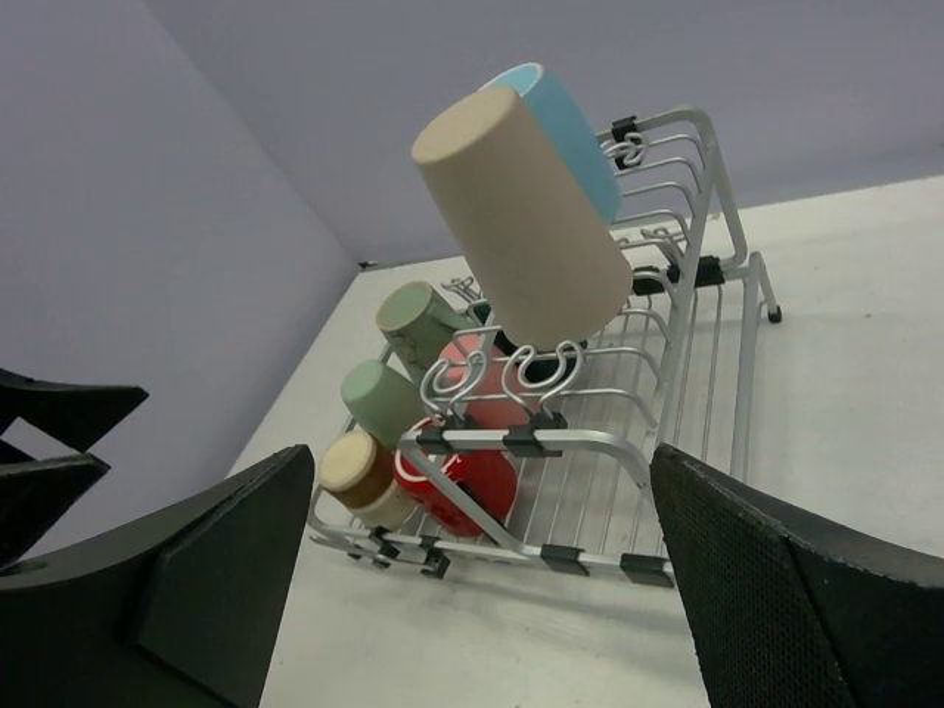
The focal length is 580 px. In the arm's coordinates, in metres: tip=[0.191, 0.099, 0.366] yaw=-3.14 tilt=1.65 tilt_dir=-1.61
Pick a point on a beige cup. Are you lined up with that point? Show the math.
Beige cup: at (516, 216)
Going straight down, the gripper lands: below the picture
Gap right in the picture ≈ -0.001 m
Gap up in the picture ≈ 0.156 m
Picture right, in the arm's axes = (cos(yaw), sin(yaw)) = (cos(-3.14), sin(-3.14)) = (-1.000, -0.002)
Picture up, in the arm's axes = (-sin(yaw), cos(yaw)) = (0.002, -1.000)
Move = gap right × picture right + gap up × picture up = -0.001 × (-1.000, -0.002) + 0.156 × (0.002, -1.000) = (0.001, -0.156) m
Target = tip + move = (0.191, 0.099) + (0.001, -0.156) = (0.192, -0.057) m
Distance to move = √(0.001² + (-0.156)²) = 0.156 m
Lined up (within 0.02 m)? 0.156 ≥ 0.02, so no
